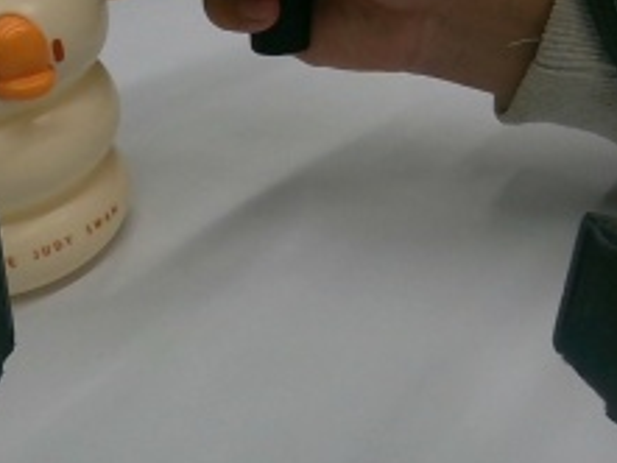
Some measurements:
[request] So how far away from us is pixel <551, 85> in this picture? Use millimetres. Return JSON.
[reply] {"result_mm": 230}
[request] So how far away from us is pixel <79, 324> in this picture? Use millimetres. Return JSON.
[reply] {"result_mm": 193}
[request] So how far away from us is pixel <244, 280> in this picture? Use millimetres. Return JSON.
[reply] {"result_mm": 218}
